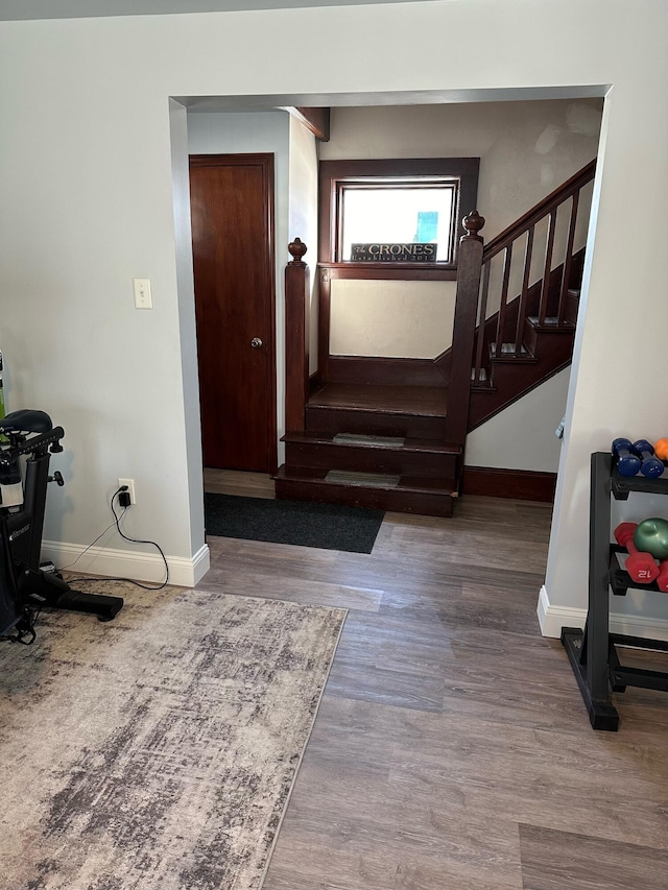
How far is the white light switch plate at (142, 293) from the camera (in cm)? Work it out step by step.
Edge pixels: (141, 277), (144, 309)
Real span ~ 13.2 cm
Span in pixels = sqrt((144 - 141)**2 + (309 - 277)**2) = 32 px
Focal length ~ 600 px
Distance = focal length * real span / span in pixels = 600 * 13.2 / 32 = 247.5 cm
